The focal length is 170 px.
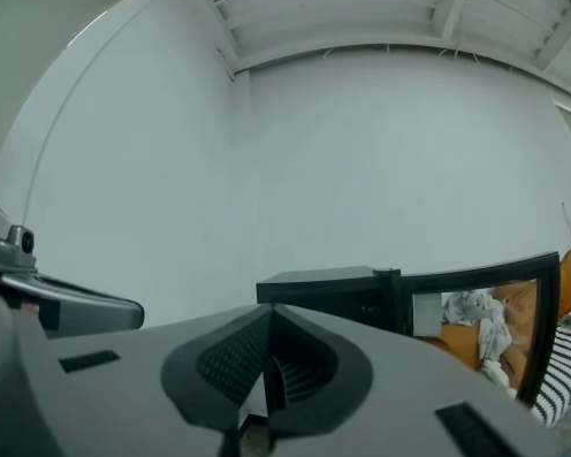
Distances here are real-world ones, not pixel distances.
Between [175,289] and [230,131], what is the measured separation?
3.429 feet

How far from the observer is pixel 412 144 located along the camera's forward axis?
0.845 m

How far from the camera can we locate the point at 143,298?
436mm

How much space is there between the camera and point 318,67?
3.447 feet

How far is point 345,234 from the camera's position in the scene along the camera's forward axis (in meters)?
0.883

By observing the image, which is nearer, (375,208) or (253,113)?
(375,208)

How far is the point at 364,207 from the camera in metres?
0.876

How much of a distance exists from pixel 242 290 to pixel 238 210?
1.532ft

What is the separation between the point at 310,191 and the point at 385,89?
3.087ft

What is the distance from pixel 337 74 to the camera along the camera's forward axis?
1008mm

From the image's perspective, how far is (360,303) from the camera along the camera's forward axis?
0.453 m

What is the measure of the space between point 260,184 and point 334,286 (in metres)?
0.775

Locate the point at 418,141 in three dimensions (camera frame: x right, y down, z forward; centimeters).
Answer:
(80.5, -51.8, 83.8)

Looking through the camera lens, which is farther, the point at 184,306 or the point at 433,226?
the point at 433,226

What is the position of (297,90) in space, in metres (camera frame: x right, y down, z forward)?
(0.096, -0.999, 1.057)

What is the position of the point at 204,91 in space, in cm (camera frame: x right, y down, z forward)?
(-48.9, -83.6, 82.7)

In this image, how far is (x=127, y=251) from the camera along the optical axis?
1.358ft

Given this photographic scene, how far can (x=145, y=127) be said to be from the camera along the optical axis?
48.6cm

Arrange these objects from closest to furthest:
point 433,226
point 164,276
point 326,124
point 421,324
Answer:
point 421,324
point 164,276
point 433,226
point 326,124

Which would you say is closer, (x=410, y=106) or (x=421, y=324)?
(x=421, y=324)

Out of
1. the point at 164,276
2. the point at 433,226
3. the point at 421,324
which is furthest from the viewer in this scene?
the point at 433,226

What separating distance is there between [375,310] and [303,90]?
4.489 feet

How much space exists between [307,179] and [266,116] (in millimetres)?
570
